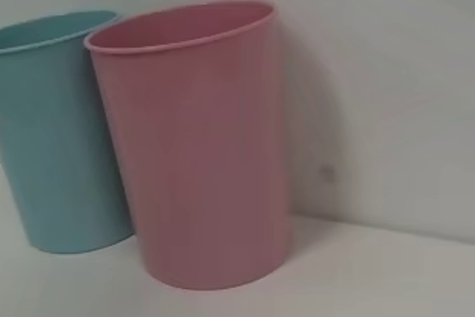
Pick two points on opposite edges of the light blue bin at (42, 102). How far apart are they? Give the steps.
Physical span ≈ 26.3 cm
Edges: (39, 19), (56, 250)
Apparent span = √((56 − 39)² + (250 − 19)²) = 232 px
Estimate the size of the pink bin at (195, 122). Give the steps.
Physical span ≈ 26.8 cm
Edges: (176, 8), (244, 282)
Apparent span = √((244 − 176)² + (282 − 8)²) = 282 px
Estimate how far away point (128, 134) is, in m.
0.50
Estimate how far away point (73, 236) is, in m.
0.63
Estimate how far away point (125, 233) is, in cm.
65.0
